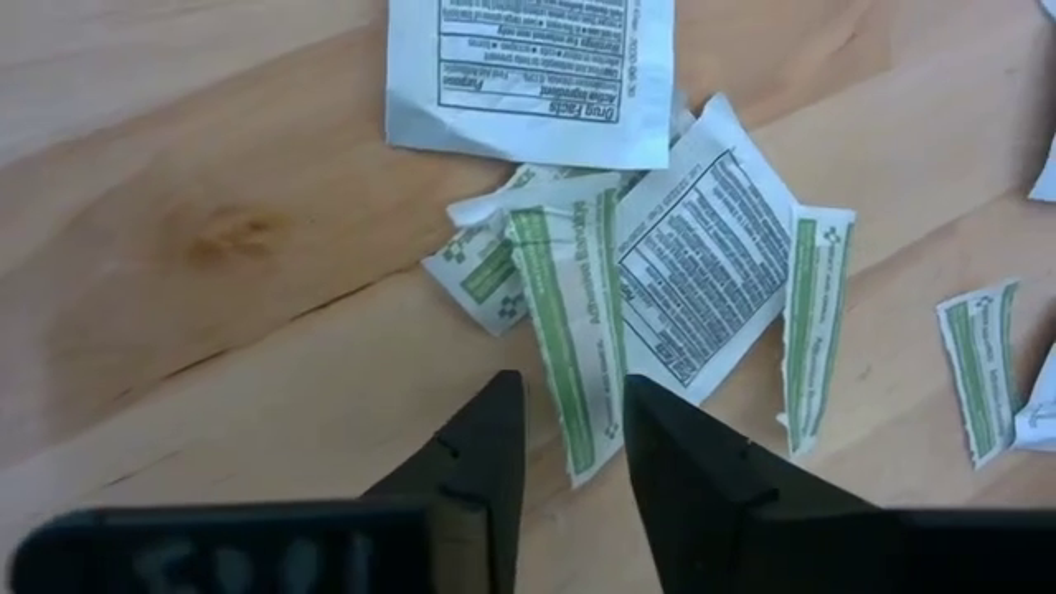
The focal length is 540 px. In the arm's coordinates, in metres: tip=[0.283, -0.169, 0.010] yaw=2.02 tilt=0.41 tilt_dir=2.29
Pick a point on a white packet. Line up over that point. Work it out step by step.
White packet: at (530, 81)
Spot straight below the gripper: (573, 388)
Gap right in the image ≈ -0.009 m
Gap up in the image ≈ 0.061 m
Image right, in the arm's axes = (cos(yaw), sin(yaw)) = (cos(2.02), sin(2.02)) = (-0.434, 0.901)
Image up, in the arm's axes = (-sin(yaw), cos(yaw)) = (-0.901, -0.434)
Move = gap right × image right + gap up × image up = -0.009 × (-0.434, 0.901) + 0.061 × (-0.901, -0.434) = (-0.051, -0.035) m
Target = tip + move = (0.283, -0.169) + (-0.051, -0.035) = (0.232, -0.204) m
Length of the move = √((-0.051)² + (-0.035)²) = 0.062 m
Lined up before the move (within 0.02 m)? 0.062 ≥ 0.02, so no
